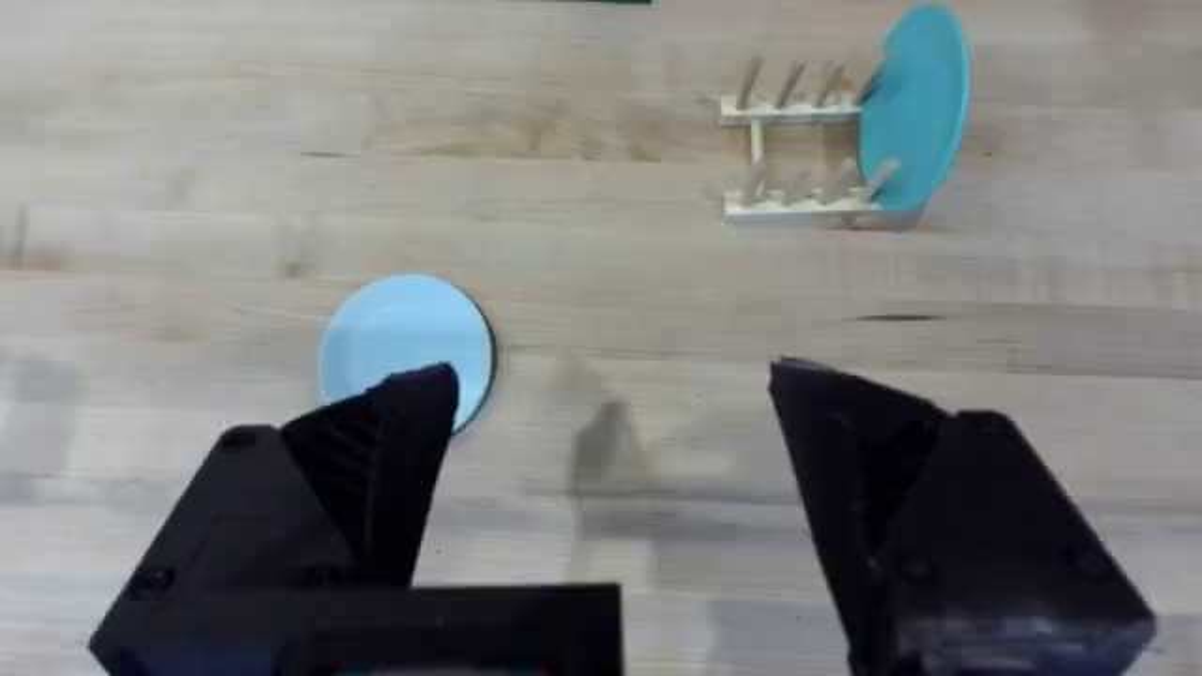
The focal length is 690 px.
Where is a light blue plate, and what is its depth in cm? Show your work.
Pixel: (410, 325)
Opposite edges: (328, 328), (493, 364)
Span in pixels = √((493 - 328)² + (364 - 328)²) = 169 px
True span ≈ 11.3 cm
Depth = focal length · true span / span in pixels = 690 · 11.3 / 169 = 46.1 cm
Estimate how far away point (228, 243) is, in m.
0.47
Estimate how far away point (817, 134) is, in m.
0.47
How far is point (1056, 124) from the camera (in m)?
0.46
